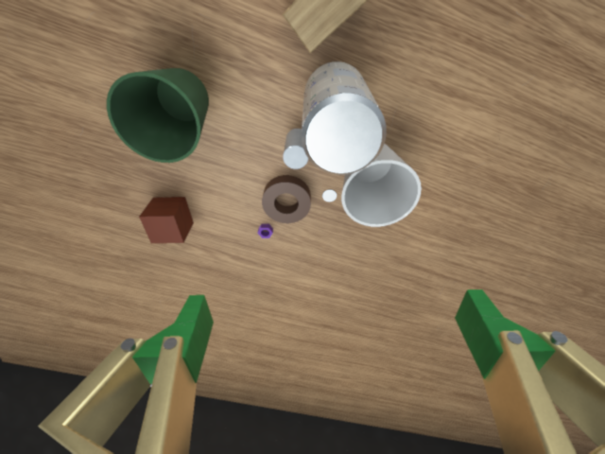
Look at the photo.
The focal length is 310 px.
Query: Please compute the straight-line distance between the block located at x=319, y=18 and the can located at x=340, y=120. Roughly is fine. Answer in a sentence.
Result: It comes to 10 cm.
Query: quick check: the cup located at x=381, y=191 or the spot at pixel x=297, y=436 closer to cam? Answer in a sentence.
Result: It looks like the cup located at x=381, y=191 is nearer.
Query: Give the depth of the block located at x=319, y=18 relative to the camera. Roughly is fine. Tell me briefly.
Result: About 26 cm.
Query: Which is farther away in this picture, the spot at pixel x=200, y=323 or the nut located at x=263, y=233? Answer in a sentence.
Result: That's the nut located at x=263, y=233.
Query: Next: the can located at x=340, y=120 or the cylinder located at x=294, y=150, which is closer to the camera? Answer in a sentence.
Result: Pretty sure it's the can.
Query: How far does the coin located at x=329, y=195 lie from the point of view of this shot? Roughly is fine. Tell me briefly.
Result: About 41 cm from the camera.
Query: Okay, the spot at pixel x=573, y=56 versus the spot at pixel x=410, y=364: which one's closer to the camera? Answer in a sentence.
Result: The spot at pixel x=573, y=56 is the nearer one.
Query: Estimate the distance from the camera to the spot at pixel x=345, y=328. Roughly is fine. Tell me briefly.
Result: Close to 60 cm.
